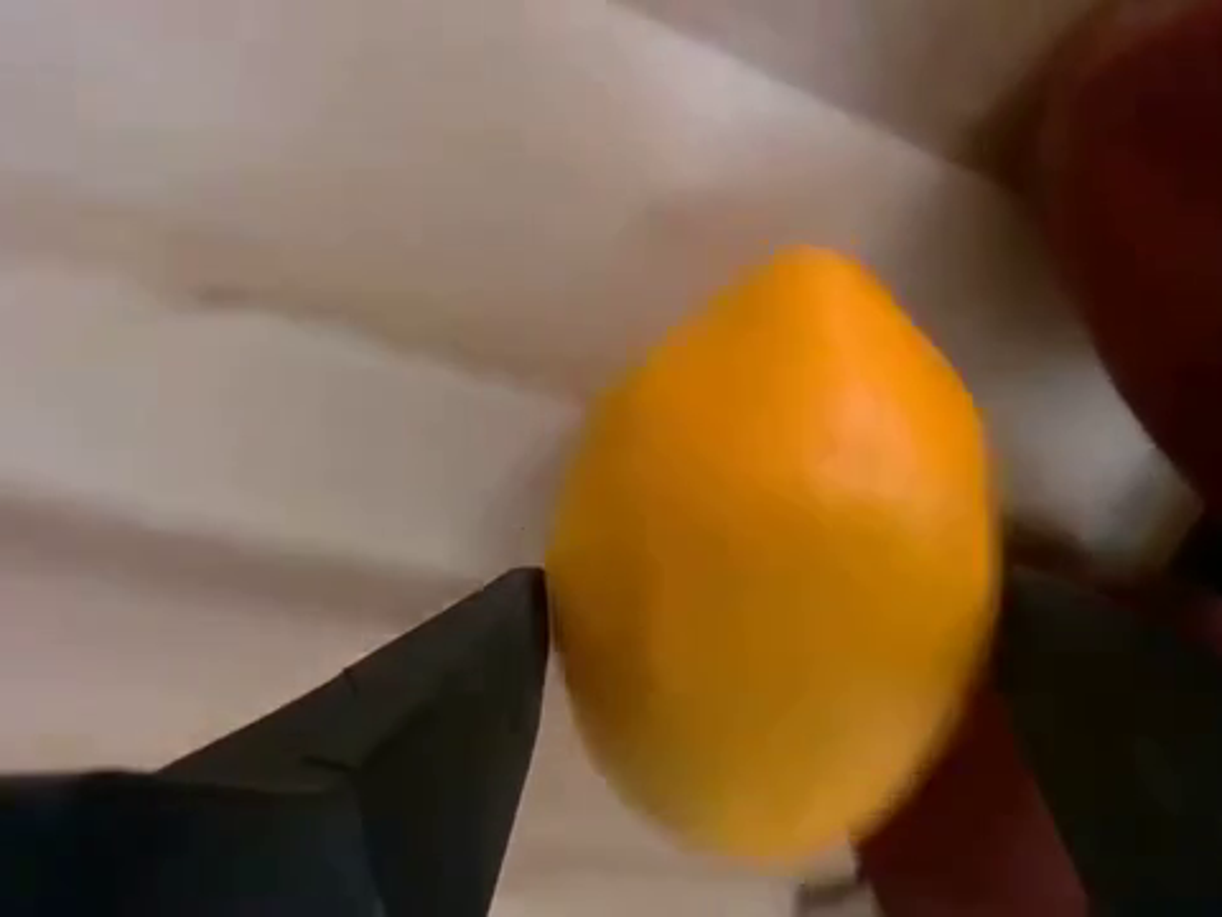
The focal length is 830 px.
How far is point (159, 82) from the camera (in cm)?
9.7
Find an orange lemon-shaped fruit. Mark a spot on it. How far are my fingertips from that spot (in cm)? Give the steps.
Where the fingertips would meet: pixel (782, 603), depth ~ 10.9 cm
Orange lemon-shaped fruit: pixel (770, 548), depth ~ 9.2 cm
Forward = object depth - fingertip depth = 9.2 - 10.9 = -1.7 cm
Right of the fingertips ~ -0.3 cm
Down from the fingertips ~ -0.9 cm
Total distance = sqrt(forward**2 + right**2 + down**2) = sqrt((-1.7)**2 + (-0.3)**2 + (-0.9)**2) = 1.9 cm
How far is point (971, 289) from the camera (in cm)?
13.1
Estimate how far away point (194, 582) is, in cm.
12.8
